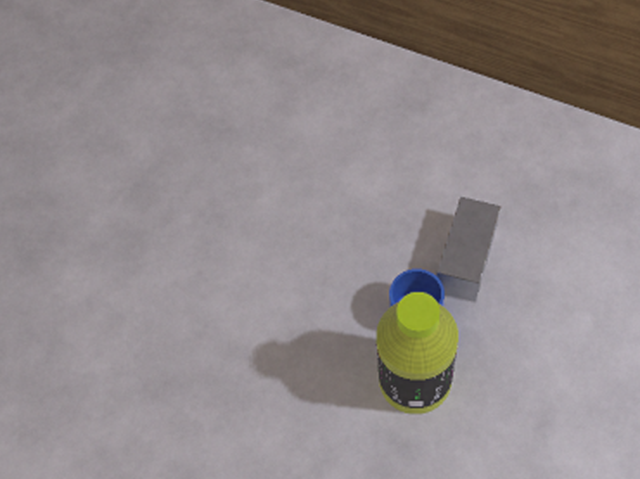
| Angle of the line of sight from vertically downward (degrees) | 31 degrees |
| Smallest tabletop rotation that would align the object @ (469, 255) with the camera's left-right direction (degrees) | 71 degrees |
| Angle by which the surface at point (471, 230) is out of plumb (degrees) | 90 degrees |
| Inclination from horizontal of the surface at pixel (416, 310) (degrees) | 0 degrees |
